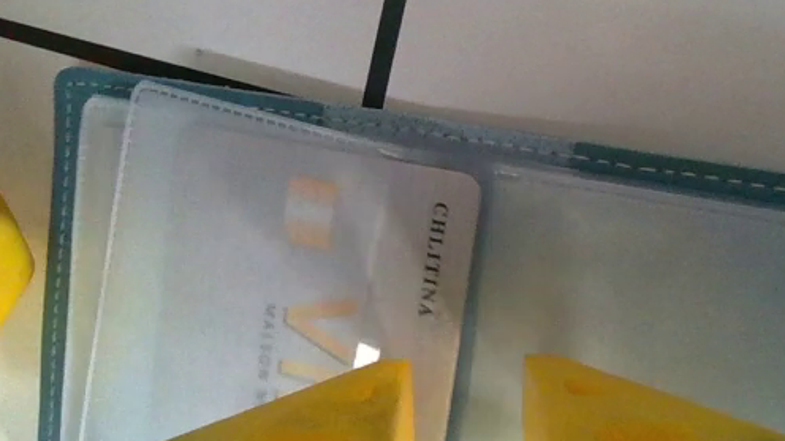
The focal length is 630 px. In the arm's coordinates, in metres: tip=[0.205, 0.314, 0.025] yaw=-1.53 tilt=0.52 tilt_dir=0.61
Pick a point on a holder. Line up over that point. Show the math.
Holder: pixel (738, 190)
Going straight down, the gripper lands at: (481, 371)
Offset right in the image: about 0.039 m
Offset up in the image: about 0.029 m
Image right, in the arm's axes = (cos(yaw), sin(yaw)) = (cos(-1.53), sin(-1.53)) = (0.041, -0.999)
Image up, in the arm's axes = (-sin(yaw), cos(yaw)) = (0.999, 0.041)
Move = offset right * image right + offset up * image up = 0.039 * (0.041, -0.999) + 0.029 * (0.999, 0.041) = (0.031, -0.038) m
Target = tip + move = (0.205, 0.314) + (0.031, -0.038) = (0.236, 0.276) m
Length of the move = sqrt(0.031^2 + (-0.038)^2) = 0.049 m
Already lined up (within 0.02 m)? 0.049 >= 0.02, so no
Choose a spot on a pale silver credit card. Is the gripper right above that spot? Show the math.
Pale silver credit card: pixel (287, 282)
Going straight down, the gripper lands at: (481, 371)
Offset right in the image: about -0.031 m
Offset up in the image: about 0.014 m
Image right, in the arm's axes = (cos(yaw), sin(yaw)) = (cos(-1.53), sin(-1.53)) = (0.041, -0.999)
Image up, in the arm's axes = (-sin(yaw), cos(yaw)) = (0.999, 0.041)
Move = offset right * image right + offset up * image up = -0.031 * (0.041, -0.999) + 0.014 * (0.999, 0.041) = (0.013, 0.032) m
Target = tip + move = (0.205, 0.314) + (0.013, 0.032) = (0.218, 0.346) m
Length of the move = sqrt(0.013^2 + 0.032^2) = 0.035 m
Lined up (within 0.02 m)? 0.035 >= 0.02, so no
